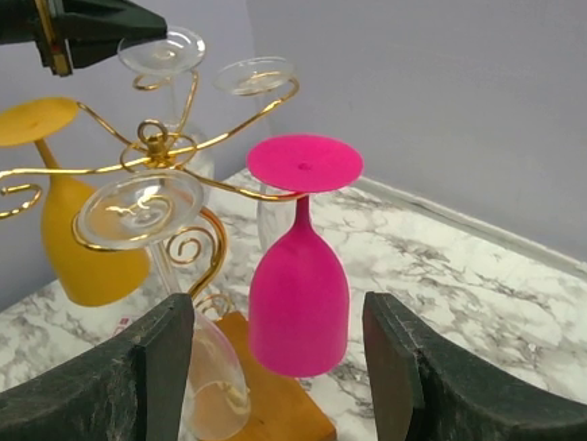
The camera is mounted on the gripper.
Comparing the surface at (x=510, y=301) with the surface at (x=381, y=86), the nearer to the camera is the surface at (x=510, y=301).
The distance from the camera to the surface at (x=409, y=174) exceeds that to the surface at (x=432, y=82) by 119 mm.
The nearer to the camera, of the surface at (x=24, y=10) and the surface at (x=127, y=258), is the surface at (x=24, y=10).
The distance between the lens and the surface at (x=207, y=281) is 476 mm.
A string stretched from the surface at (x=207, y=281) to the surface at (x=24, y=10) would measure 257 mm.
